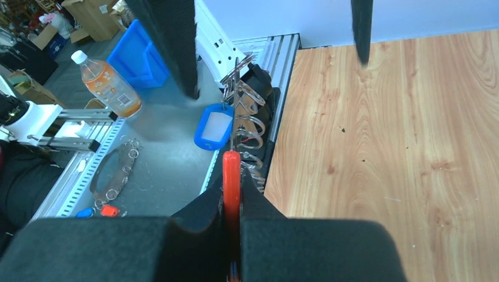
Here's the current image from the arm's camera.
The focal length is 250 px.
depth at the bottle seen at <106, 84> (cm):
64
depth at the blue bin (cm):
79
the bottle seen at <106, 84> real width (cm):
8
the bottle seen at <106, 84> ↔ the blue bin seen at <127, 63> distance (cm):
18
